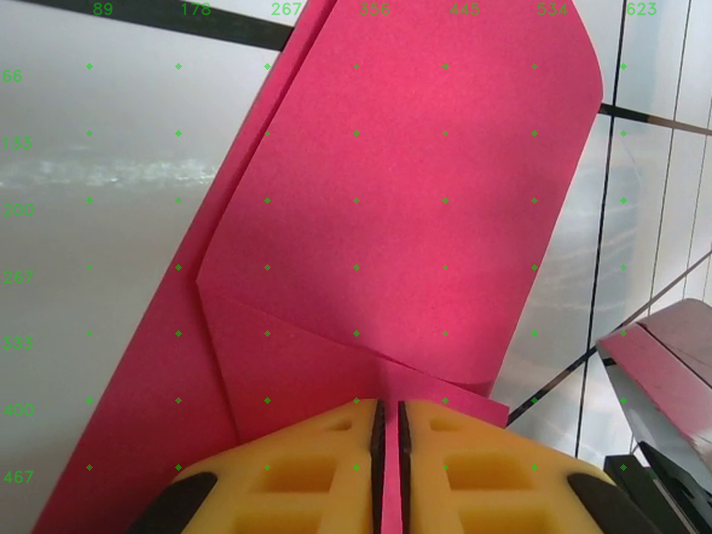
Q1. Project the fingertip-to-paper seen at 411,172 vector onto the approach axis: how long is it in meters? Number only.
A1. 0.025

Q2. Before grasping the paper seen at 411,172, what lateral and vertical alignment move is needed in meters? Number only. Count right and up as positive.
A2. [0.004, 0.043]

